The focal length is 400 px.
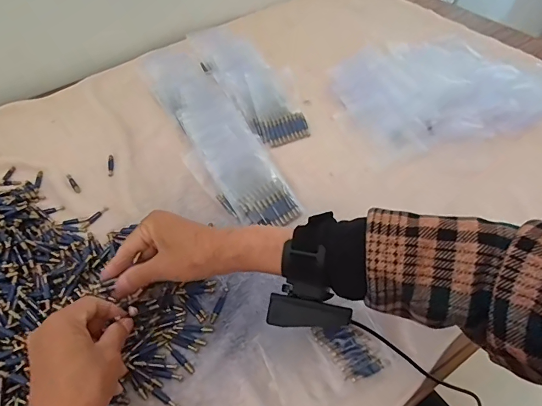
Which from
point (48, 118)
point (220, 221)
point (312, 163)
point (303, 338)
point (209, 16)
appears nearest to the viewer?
point (303, 338)

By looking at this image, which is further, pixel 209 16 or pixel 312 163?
pixel 209 16

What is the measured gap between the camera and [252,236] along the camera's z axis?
1.093 ft

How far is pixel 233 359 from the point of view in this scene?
375 millimetres

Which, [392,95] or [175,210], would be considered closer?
[175,210]

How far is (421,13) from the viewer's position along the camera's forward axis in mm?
783

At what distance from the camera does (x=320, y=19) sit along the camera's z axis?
783mm

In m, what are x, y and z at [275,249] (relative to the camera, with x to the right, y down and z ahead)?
(0.003, 0.039, 0.330)

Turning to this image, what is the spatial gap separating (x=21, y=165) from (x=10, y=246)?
0.530 feet

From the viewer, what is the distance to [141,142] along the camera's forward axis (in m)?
0.57

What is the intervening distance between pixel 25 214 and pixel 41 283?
4.33 inches

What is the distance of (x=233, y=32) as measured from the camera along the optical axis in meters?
0.70

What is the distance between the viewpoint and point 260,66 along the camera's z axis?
61.3cm

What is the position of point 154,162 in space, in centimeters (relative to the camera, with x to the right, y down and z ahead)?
(-16.5, -5.7, 55.0)

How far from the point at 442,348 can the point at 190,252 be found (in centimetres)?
24.7

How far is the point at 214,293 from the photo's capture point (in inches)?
16.49

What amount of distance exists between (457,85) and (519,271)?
0.41 m

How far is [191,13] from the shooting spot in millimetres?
683

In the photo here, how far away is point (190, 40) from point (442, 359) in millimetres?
607

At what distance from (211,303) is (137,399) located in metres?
0.11

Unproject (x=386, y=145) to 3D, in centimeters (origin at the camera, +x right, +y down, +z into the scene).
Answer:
(15.6, -7.8, 55.3)

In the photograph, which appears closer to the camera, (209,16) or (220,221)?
(220,221)

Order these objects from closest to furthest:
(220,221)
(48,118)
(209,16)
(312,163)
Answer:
(220,221) < (312,163) < (48,118) < (209,16)
